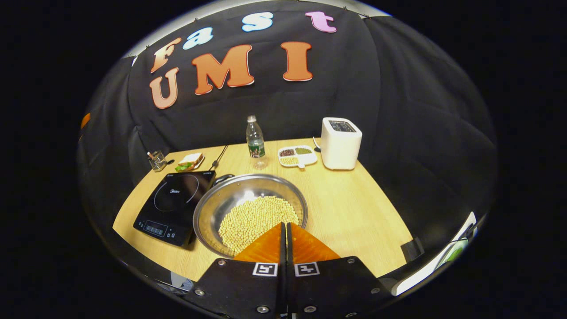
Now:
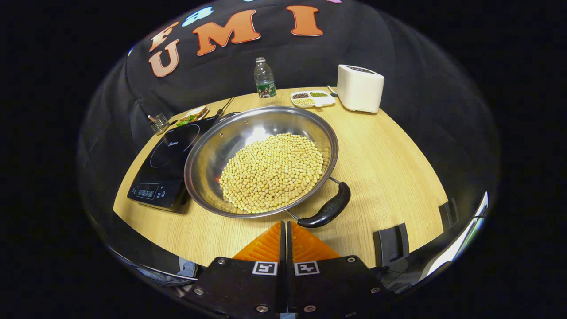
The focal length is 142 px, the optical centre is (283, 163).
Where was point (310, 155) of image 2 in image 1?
[289, 217]
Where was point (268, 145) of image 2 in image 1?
[257, 206]
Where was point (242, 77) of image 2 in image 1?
[235, 125]
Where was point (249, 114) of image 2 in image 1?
[241, 179]
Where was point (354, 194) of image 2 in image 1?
hidden
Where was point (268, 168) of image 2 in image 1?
[257, 225]
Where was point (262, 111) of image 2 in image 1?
[251, 177]
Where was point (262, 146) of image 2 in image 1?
[252, 206]
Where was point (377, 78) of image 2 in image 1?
[355, 137]
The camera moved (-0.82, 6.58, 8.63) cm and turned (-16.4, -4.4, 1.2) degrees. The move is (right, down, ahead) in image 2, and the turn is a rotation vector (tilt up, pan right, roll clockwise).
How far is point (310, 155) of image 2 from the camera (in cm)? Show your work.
Same point in image 1: (289, 217)
Lens distortion: too large to triangulate
Depth ≈ 24.9 cm
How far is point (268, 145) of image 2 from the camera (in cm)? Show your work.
Same point in image 1: (257, 206)
Lens distortion: too large to triangulate
Depth ≈ 29.5 cm
